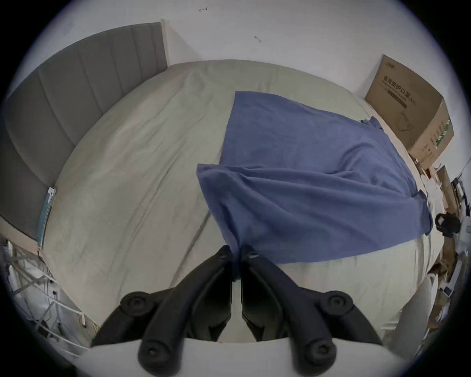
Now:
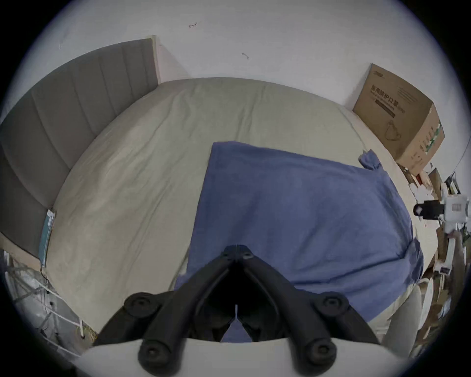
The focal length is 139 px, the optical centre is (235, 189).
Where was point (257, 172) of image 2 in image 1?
[282, 136]
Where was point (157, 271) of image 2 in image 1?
[167, 242]
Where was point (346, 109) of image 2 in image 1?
[358, 97]
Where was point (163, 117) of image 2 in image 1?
[177, 90]
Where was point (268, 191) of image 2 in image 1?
[296, 154]
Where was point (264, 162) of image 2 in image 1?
[289, 129]
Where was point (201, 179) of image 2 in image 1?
[222, 140]
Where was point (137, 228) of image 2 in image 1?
[145, 192]
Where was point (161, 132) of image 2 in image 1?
[175, 101]
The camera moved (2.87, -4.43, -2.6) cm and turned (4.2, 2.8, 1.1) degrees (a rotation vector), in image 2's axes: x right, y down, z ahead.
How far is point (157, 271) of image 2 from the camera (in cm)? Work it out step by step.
Same point in image 1: (167, 242)
Lens distortion: too large to triangulate
Estimated depth ≈ 15.1 cm
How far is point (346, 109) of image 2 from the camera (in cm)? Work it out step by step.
Same point in image 1: (358, 97)
Lens distortion: too large to triangulate
Estimated depth ≈ 69.0 cm
